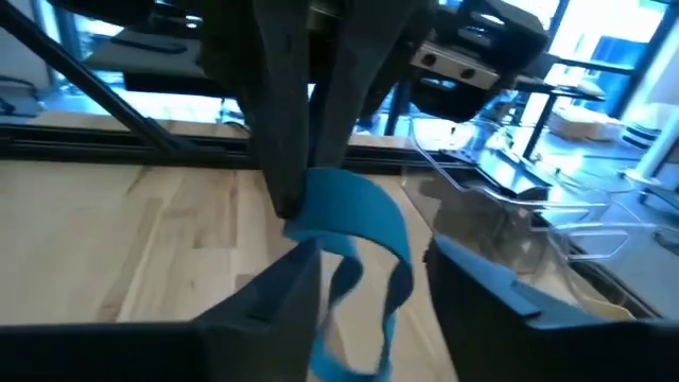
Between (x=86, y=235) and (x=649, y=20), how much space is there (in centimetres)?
567.1

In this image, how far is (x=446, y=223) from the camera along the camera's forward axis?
441 mm

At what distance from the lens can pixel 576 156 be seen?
364.9 cm

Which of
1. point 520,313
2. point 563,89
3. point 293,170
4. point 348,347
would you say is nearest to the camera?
point 520,313

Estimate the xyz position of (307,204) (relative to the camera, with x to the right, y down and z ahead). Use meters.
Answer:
(-0.010, 0.004, 0.093)

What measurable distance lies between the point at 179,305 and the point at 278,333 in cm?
27.4

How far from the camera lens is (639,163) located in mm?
3431

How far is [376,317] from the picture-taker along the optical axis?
0.314 meters

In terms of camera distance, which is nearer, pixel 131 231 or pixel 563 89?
pixel 131 231

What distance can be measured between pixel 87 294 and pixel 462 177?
21.38 inches

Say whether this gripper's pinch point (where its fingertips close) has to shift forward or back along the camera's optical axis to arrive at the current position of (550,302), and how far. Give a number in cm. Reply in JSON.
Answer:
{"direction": "back", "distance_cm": 4.5}

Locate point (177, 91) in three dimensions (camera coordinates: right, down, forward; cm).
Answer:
(-36.4, -21.3, 73.9)

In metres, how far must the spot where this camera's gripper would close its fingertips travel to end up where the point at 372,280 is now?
0.257

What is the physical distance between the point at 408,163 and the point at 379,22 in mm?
437

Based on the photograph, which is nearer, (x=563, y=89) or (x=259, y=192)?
(x=259, y=192)

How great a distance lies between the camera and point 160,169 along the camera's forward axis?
1.560 ft

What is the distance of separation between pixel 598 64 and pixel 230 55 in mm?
5286

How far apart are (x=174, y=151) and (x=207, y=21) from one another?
1.364ft

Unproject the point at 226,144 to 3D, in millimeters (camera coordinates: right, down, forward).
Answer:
(-188, -72, 541)

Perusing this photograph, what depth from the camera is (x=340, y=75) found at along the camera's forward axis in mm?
104

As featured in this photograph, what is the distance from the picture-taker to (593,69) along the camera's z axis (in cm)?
413.8

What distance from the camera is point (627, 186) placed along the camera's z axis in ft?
10.225

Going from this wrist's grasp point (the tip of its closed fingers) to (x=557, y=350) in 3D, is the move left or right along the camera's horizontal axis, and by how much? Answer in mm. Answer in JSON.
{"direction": "right", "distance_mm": 20}

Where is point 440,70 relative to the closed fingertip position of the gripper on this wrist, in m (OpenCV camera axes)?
(0.031, -0.071, 0.040)

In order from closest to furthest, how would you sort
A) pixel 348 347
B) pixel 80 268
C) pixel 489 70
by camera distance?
pixel 489 70 → pixel 348 347 → pixel 80 268

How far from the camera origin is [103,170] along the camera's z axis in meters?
0.448

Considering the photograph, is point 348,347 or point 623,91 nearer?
point 348,347
